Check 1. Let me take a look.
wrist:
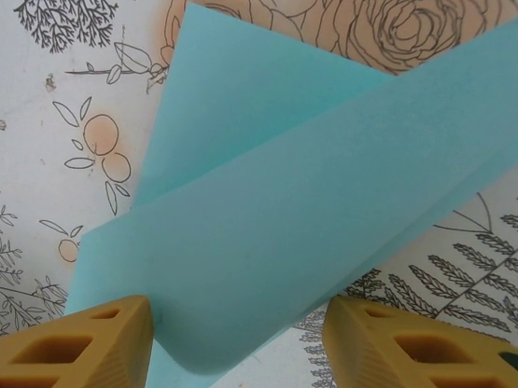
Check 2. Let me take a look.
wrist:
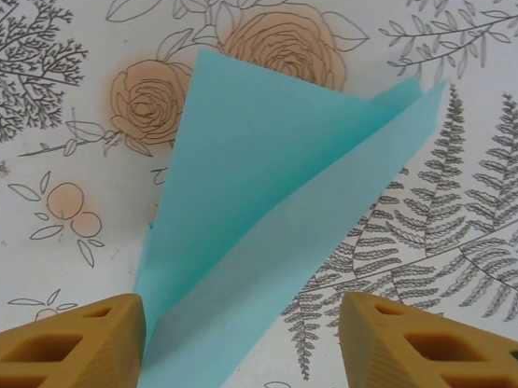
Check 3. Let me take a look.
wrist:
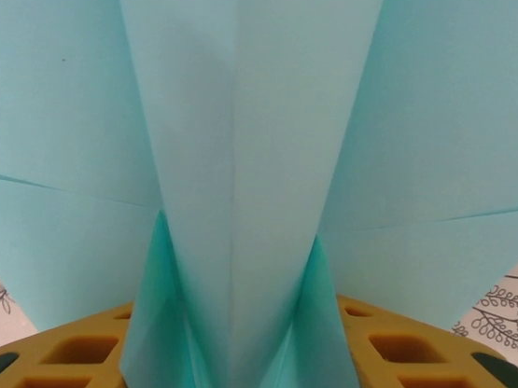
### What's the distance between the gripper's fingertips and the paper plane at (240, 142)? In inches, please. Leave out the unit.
2.0

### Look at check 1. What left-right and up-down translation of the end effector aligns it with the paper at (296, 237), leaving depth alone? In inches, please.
right 0.5, then up 1.0

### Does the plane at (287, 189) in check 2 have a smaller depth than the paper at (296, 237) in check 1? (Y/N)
N

